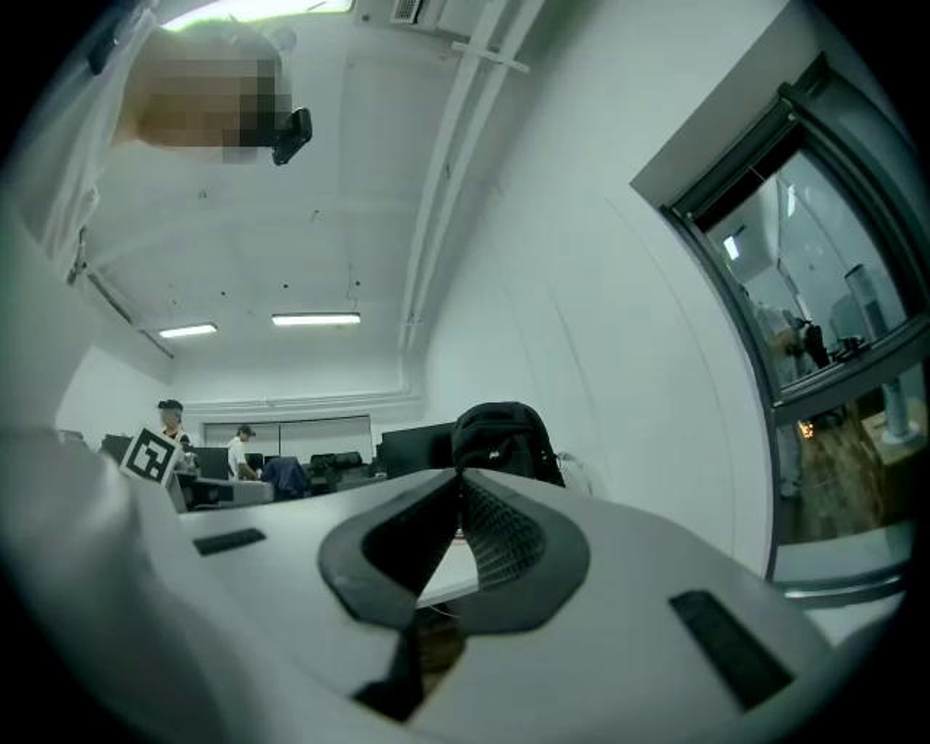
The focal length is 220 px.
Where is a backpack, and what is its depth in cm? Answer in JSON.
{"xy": [502, 438], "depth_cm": 61.6}
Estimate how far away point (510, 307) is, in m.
1.348
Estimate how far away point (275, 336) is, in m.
3.212
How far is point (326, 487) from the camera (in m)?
2.023
